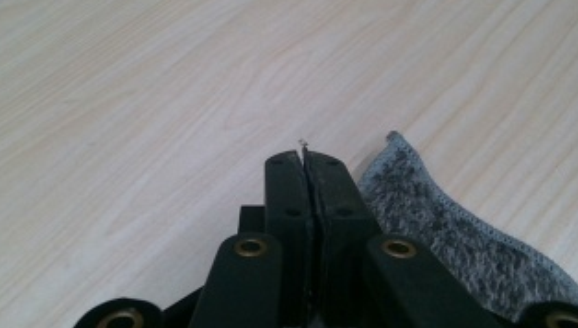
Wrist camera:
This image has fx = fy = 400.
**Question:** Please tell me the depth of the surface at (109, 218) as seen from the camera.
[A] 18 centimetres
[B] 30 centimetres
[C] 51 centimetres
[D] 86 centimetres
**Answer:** A

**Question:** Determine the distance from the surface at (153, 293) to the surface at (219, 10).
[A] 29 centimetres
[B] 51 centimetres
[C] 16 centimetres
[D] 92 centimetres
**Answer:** C

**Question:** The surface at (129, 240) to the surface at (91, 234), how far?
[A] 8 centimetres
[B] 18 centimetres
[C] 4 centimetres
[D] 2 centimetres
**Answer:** D

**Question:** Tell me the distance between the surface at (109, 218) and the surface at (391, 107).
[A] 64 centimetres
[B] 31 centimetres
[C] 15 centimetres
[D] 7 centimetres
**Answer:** C

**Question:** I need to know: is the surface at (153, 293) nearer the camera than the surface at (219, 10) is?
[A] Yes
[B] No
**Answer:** A

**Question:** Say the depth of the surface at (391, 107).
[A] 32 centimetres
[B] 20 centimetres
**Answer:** B

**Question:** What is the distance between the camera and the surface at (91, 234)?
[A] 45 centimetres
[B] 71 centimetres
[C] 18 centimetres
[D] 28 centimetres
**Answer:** C

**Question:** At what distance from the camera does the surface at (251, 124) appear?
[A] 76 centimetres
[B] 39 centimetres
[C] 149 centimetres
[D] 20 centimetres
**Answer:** D

